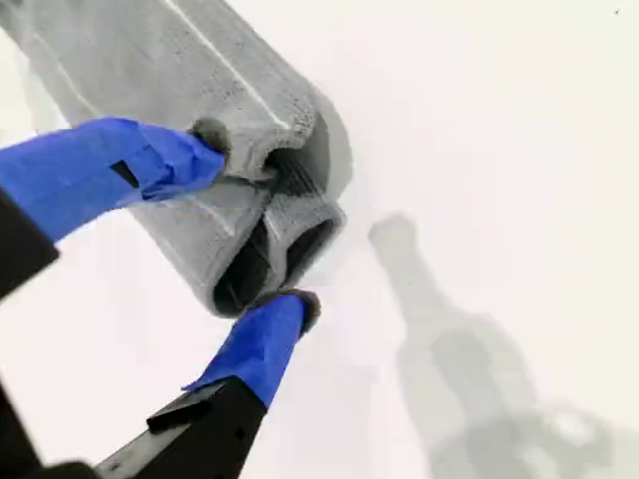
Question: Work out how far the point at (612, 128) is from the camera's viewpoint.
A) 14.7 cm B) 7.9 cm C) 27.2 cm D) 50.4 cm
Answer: A) 14.7 cm

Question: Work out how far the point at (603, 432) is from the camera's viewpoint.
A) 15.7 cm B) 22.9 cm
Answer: A) 15.7 cm

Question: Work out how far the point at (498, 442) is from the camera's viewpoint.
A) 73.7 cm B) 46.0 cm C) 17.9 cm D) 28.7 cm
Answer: C) 17.9 cm

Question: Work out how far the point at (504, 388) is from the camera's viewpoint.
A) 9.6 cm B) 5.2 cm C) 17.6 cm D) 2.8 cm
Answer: C) 17.6 cm

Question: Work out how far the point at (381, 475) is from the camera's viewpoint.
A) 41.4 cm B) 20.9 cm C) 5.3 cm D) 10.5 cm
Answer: B) 20.9 cm

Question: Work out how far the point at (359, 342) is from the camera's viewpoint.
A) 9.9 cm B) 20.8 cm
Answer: B) 20.8 cm

